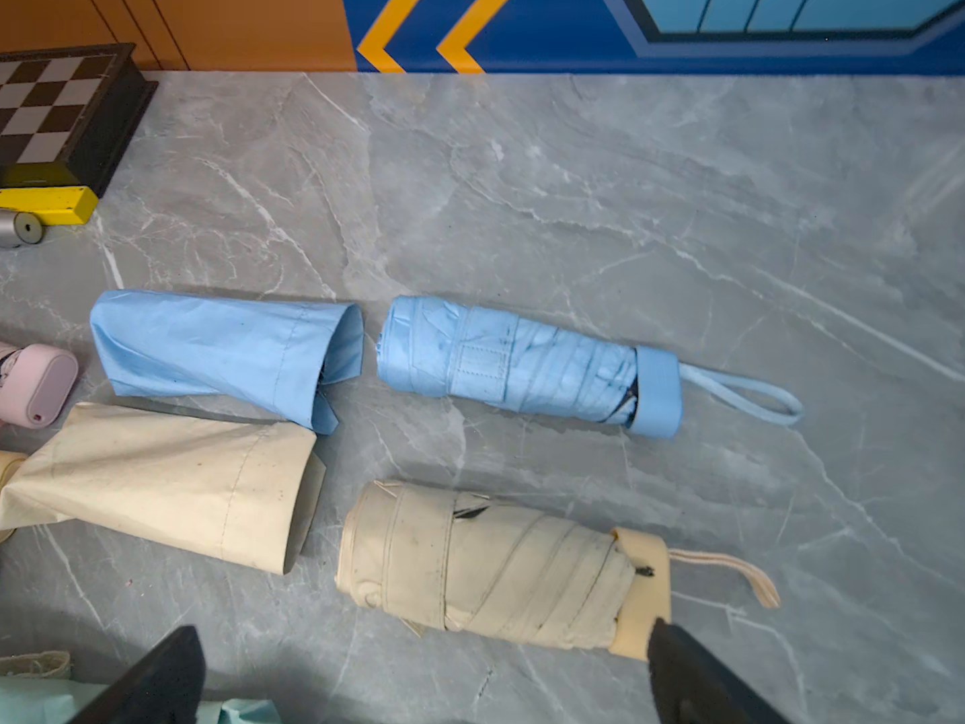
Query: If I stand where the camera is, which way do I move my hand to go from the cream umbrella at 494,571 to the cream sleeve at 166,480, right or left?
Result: left
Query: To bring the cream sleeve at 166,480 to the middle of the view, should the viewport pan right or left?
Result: left
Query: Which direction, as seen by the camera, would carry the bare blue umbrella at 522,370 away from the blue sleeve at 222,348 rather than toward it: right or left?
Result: right
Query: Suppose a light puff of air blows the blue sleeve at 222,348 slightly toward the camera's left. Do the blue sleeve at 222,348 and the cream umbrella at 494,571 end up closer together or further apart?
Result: further apart
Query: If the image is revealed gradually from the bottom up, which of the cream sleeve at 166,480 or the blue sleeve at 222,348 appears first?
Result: the cream sleeve
